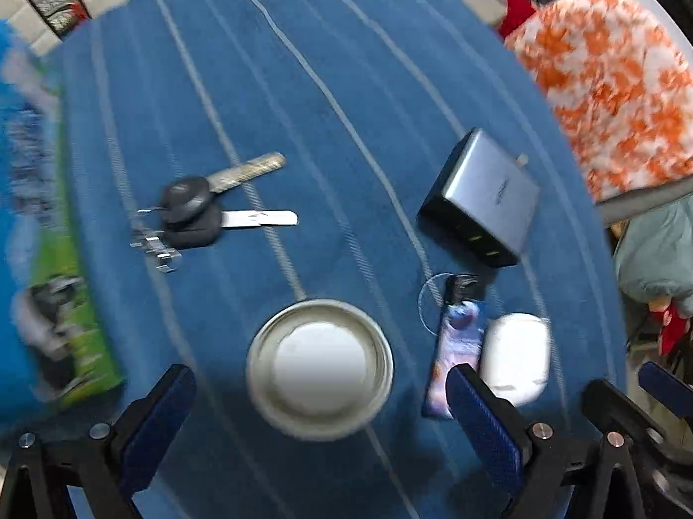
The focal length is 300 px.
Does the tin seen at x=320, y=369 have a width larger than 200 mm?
No
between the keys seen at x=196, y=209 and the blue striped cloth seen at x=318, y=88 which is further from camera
The blue striped cloth
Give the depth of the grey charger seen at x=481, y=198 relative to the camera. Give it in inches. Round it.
6 in
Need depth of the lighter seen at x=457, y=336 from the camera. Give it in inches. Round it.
6 in
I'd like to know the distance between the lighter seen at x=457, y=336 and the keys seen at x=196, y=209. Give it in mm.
162 mm
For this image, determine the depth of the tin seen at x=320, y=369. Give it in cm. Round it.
15 cm
